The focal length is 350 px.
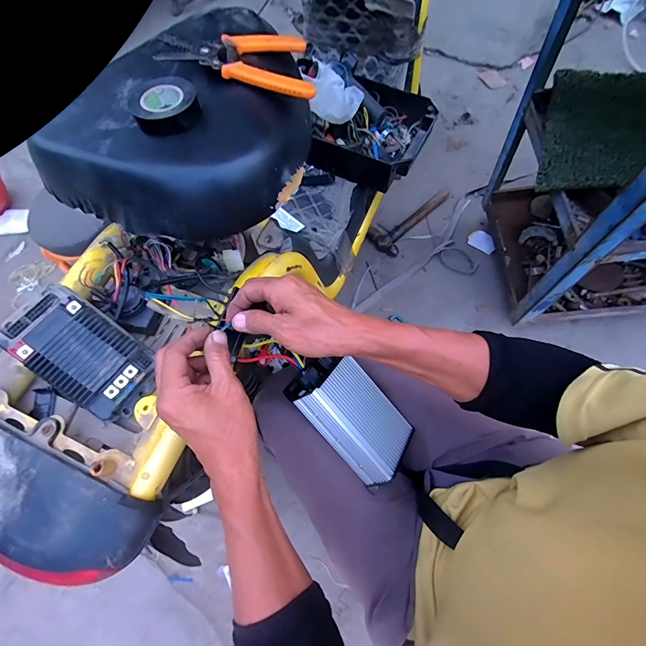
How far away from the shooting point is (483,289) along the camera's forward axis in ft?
3.23

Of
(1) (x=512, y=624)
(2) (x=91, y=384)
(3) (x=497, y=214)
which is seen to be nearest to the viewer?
(1) (x=512, y=624)

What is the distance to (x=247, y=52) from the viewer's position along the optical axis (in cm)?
36.1

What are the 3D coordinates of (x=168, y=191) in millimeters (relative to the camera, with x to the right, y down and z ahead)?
(-139, -118, 312)

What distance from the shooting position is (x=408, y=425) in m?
0.49

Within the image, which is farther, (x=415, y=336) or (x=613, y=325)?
(x=613, y=325)

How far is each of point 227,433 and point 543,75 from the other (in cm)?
80.7

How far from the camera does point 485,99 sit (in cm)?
118.7

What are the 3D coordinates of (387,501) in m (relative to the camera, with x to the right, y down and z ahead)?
(0.087, 0.240, 0.467)

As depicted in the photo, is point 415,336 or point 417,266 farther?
point 417,266

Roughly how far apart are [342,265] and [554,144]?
44.6 centimetres

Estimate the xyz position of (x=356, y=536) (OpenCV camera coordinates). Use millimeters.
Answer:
(42, 266, 433)

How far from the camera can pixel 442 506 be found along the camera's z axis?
1.460 feet

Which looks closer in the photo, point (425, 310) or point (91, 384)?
point (91, 384)

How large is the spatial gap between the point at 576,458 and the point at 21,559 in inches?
20.28

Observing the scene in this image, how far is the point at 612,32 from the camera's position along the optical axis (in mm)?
1234

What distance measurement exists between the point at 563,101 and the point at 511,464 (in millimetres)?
691

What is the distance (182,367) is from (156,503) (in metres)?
0.15

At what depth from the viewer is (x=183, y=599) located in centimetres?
78.8

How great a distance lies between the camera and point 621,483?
24.8 cm

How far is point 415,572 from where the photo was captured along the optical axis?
0.43m

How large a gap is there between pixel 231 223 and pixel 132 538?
1.019 feet

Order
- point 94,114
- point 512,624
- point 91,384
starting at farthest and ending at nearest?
1. point 91,384
2. point 94,114
3. point 512,624
